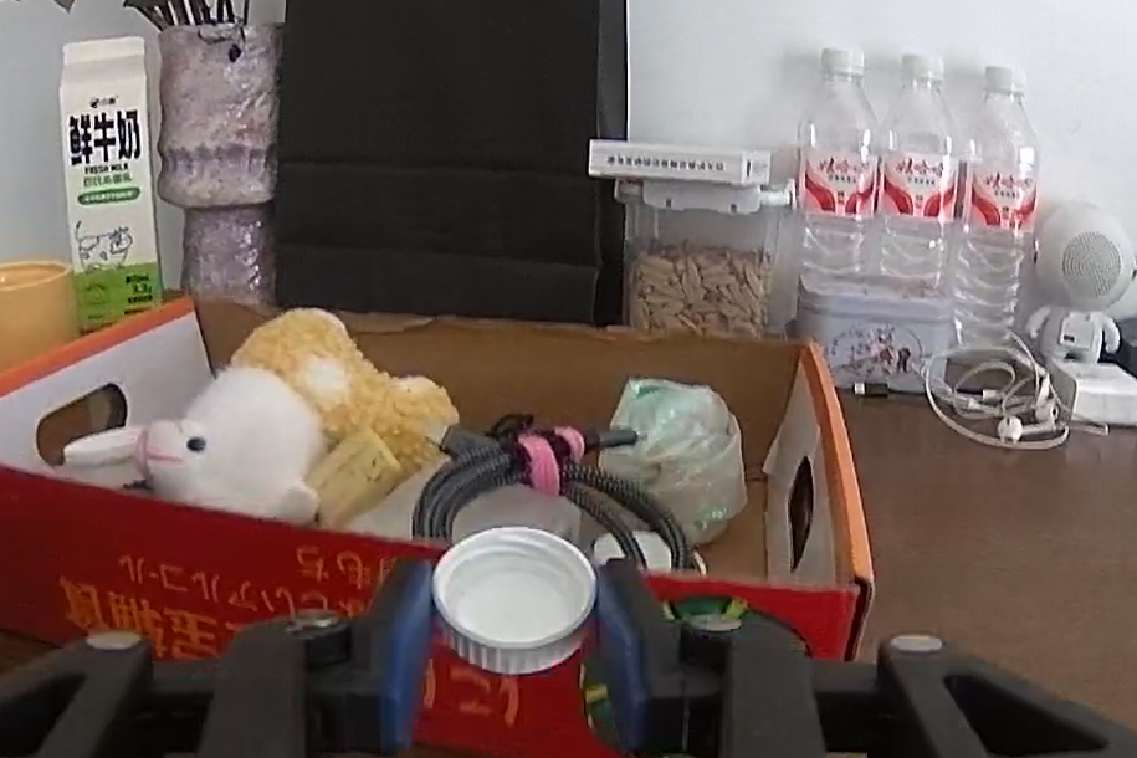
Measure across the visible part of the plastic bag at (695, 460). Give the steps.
True size ~ 6.8 cm
Edges: (620, 396), (744, 503)
Size in pixels = sqrt((744 - 620)**2 + (503 - 396)**2) = 164 px
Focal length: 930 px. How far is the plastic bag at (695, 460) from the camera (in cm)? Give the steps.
Distance from the camera = focal length * true size / size in pixels = 930 * 6.8 / 164 = 38.6 cm
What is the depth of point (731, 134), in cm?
69.6
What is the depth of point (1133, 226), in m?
0.617
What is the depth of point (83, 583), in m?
0.266
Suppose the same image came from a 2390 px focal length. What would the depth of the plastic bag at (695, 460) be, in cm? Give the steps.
Distance from the camera = focal length * true size / size in pixels = 2390 * 6.8 / 164 = 99.1 cm
